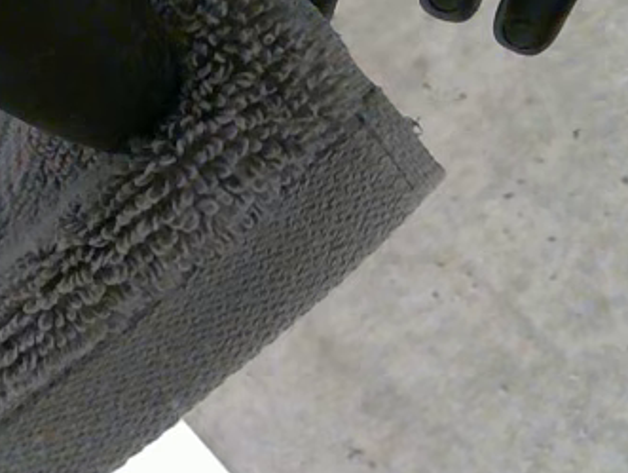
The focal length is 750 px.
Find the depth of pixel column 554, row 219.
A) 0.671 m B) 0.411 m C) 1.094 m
A
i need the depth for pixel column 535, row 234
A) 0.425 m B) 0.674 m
B
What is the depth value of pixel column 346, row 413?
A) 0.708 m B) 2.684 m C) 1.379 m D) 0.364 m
A
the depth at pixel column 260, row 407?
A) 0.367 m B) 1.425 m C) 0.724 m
C
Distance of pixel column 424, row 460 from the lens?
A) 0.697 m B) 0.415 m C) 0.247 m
A
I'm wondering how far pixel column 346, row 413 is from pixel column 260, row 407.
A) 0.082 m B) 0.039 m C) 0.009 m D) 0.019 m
A
